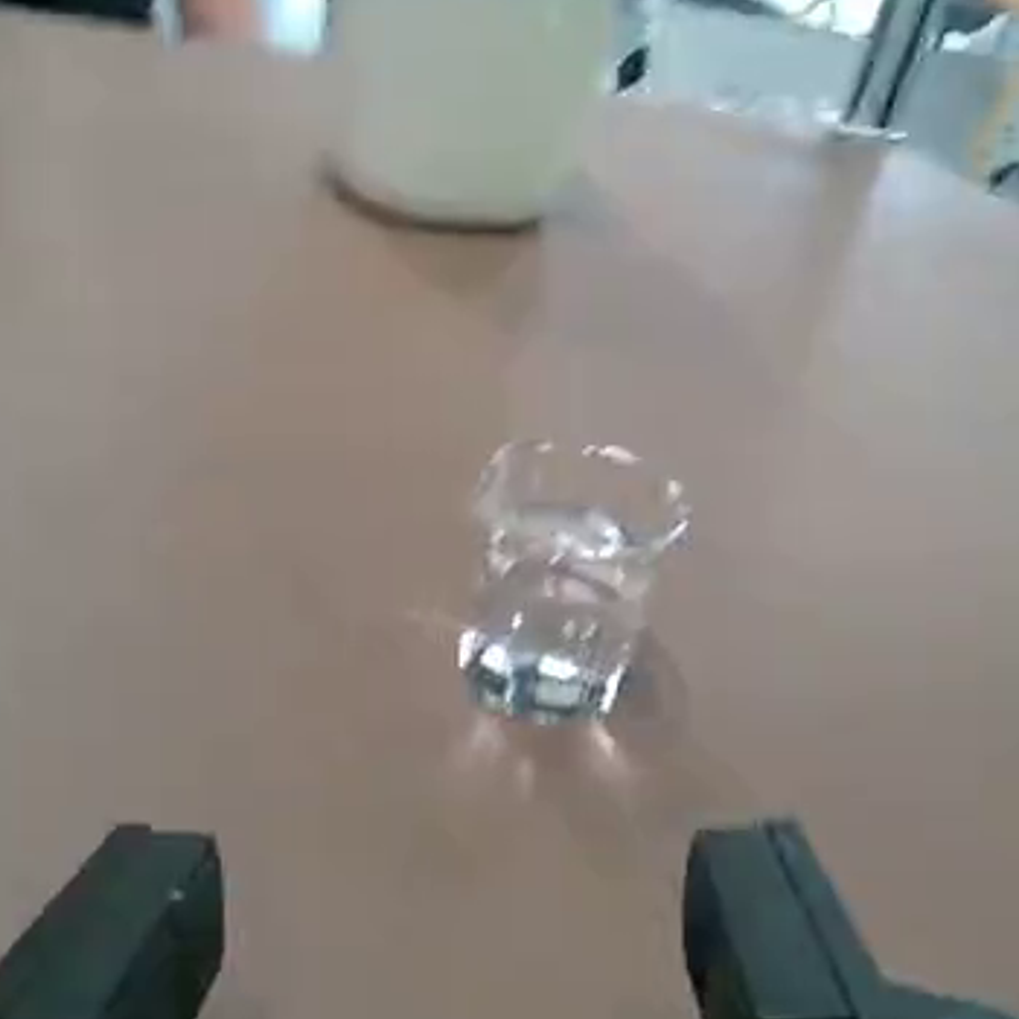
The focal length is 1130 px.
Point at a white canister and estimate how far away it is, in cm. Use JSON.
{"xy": [470, 36], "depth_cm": 50.2}
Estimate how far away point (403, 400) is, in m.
0.414
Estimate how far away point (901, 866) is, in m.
0.276
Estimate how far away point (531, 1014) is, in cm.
22.1
